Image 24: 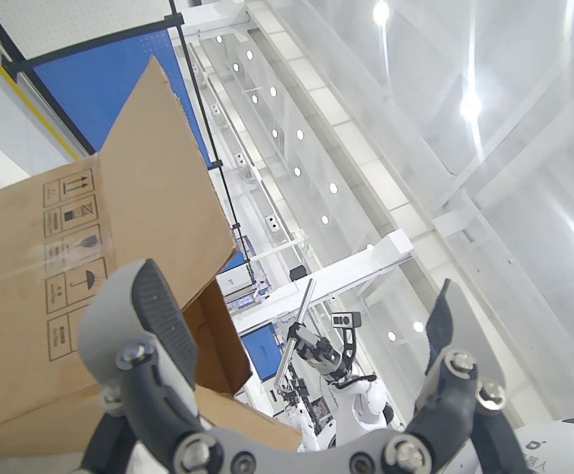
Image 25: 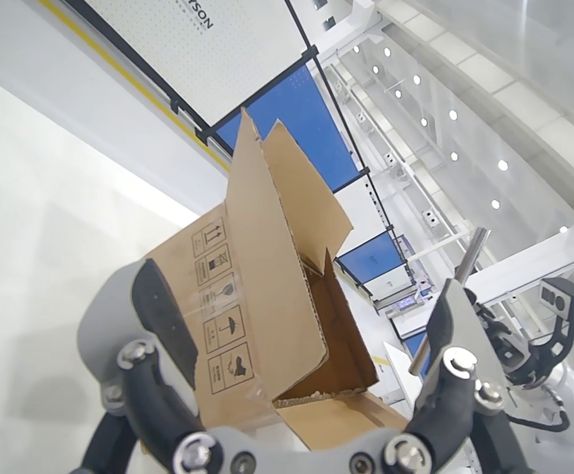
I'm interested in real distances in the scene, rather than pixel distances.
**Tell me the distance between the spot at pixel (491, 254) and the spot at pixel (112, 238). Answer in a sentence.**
From the spot at pixel (491, 254) to the spot at pixel (112, 238) it is 7.04 m.

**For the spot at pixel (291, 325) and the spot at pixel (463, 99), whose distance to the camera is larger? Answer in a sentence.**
Comparing how far the spot at pixel (291, 325) and the spot at pixel (463, 99) are from the camera, the farther is the spot at pixel (463, 99).

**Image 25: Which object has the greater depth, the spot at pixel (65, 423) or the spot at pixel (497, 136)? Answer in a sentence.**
Checking the spot at pixel (65, 423) against the spot at pixel (497, 136), the farther from the camera turns out to be the spot at pixel (497, 136).

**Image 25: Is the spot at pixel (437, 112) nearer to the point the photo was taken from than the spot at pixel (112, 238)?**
No.

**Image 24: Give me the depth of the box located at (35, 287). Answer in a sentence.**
The scene depth at the box located at (35, 287) is 0.22 m.

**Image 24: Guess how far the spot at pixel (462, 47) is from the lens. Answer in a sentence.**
The estimated depth of the spot at pixel (462, 47) from the camera is 5.39 m.

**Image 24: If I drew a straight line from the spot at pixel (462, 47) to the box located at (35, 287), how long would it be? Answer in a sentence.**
The 3D distance between the spot at pixel (462, 47) and the box located at (35, 287) comes to 7.30 m.

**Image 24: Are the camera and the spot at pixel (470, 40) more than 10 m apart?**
No.

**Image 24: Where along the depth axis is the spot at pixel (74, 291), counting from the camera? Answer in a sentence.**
The range from the camera to the spot at pixel (74, 291) is 0.22 m.

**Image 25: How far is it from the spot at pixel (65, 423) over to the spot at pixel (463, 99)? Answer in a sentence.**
In the real scene, the spot at pixel (65, 423) and the spot at pixel (463, 99) are separated by 7.12 m, point to point.

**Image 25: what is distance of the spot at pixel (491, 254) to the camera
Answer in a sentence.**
The spot at pixel (491, 254) is at a depth of 5.71 m.

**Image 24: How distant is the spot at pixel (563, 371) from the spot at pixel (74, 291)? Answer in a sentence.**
The Euclidean distance from the spot at pixel (74, 291) to the spot at pixel (563, 371) measures 8.17 m.

